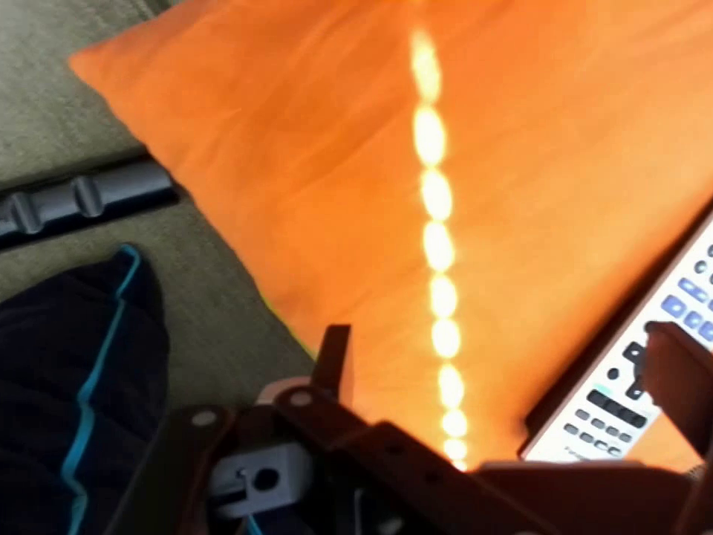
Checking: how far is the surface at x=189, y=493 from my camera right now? It's about 9.0 centimetres away.
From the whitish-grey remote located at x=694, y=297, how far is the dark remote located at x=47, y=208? Just about 42.7 centimetres.
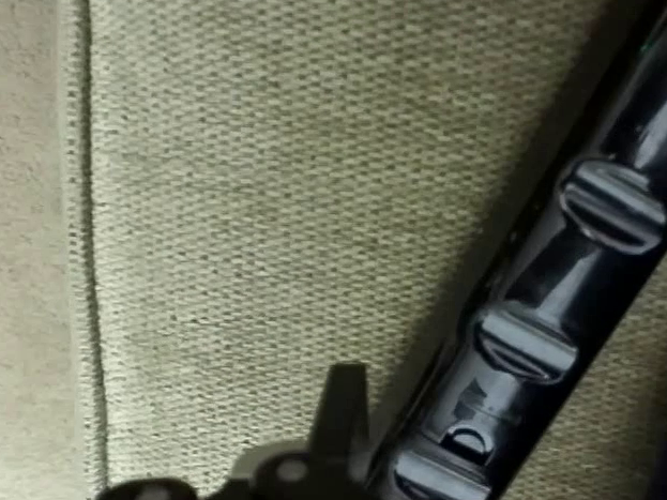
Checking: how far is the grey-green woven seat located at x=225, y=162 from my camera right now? It's about 23.7 centimetres away.
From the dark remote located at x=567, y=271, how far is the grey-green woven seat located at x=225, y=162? Just about 10.4 centimetres.
